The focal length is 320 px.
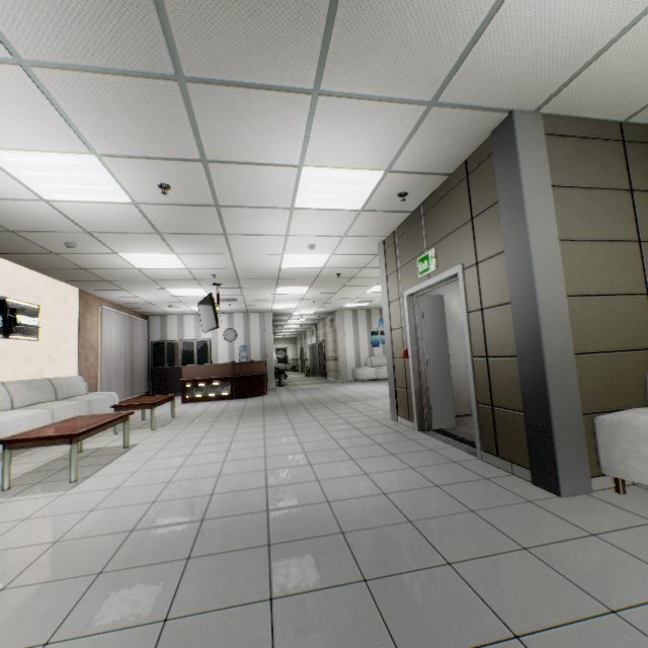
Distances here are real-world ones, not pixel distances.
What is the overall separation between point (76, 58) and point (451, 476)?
443 centimetres

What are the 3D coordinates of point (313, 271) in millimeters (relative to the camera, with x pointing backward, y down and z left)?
(-7934, -1277, 260)

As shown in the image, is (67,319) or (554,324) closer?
(554,324)

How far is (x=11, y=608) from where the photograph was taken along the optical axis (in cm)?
170

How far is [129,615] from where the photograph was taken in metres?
1.60

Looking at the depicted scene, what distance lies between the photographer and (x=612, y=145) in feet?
10.2

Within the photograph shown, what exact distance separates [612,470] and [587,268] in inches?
66.1

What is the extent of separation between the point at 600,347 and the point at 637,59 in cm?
223

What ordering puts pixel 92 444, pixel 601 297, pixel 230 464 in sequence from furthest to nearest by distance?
pixel 92 444
pixel 230 464
pixel 601 297

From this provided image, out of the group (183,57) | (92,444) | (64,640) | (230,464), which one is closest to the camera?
(64,640)

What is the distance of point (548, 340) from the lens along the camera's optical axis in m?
2.68

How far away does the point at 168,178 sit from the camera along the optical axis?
3625 millimetres

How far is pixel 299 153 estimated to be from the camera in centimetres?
331

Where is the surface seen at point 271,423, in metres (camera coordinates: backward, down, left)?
(-6.18, 1.90, 1.00)

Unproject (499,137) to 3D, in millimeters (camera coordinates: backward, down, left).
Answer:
(-3045, -1756, -1651)

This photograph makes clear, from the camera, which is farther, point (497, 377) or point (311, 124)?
point (497, 377)

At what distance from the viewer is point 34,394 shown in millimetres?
6117

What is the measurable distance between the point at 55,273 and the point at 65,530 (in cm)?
632

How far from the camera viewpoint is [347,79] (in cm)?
246

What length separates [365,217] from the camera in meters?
4.95

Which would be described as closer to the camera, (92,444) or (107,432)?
(92,444)

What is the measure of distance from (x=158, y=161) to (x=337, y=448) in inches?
154

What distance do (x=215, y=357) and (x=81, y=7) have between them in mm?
12606
